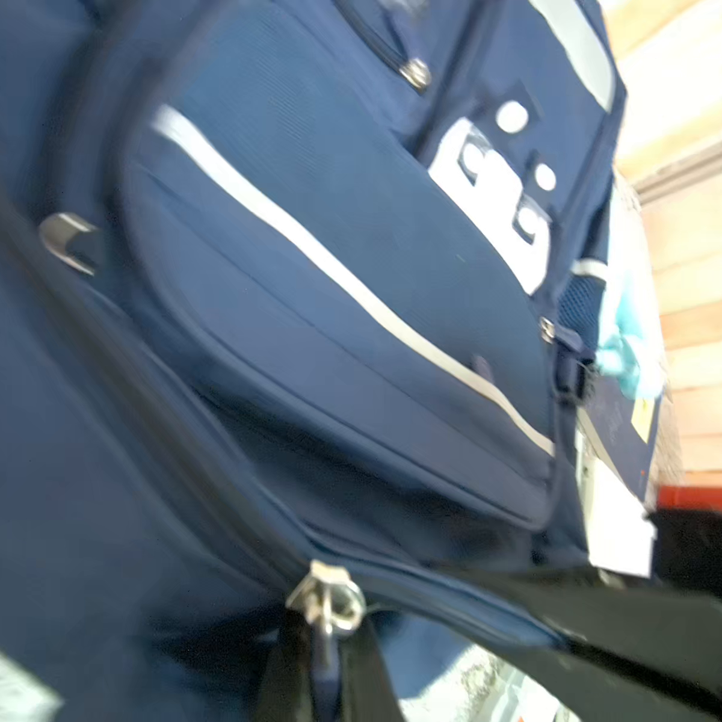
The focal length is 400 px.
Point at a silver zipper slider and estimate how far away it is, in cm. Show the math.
Pixel: (328, 600)
Edges: (313, 627), (348, 574)
Size in pixels = √((348 − 313)² + (627 − 574)²) = 64 px
Real size ≈ 1.3 cm
Distance from the camera = focal length × real size / size in pixels = 400 × 1.3 / 64 = 8.1 cm
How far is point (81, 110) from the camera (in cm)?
11.7
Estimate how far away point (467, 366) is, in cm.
18.3
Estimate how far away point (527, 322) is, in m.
0.224
